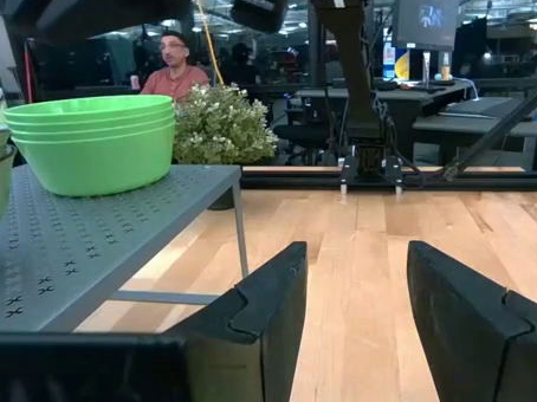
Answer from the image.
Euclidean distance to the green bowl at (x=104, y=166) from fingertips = 24.6 cm
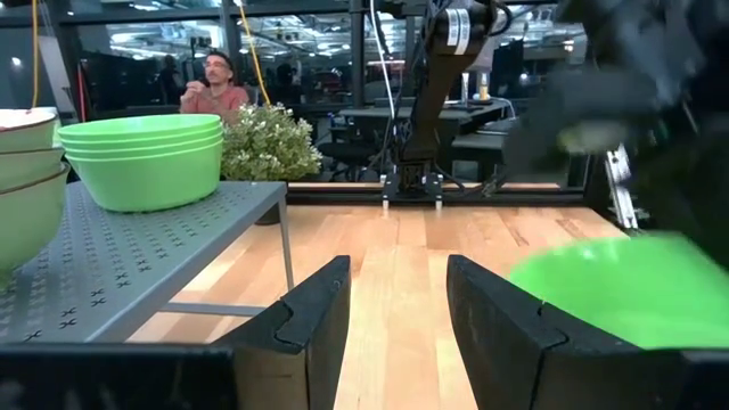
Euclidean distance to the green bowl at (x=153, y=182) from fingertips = 24.7 cm
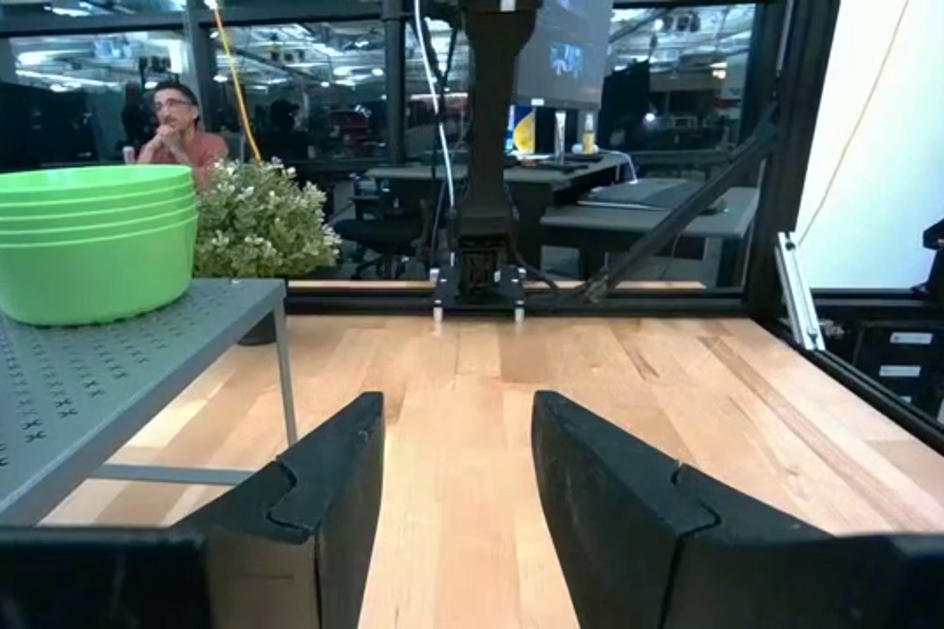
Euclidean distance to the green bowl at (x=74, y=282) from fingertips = 24.8 cm
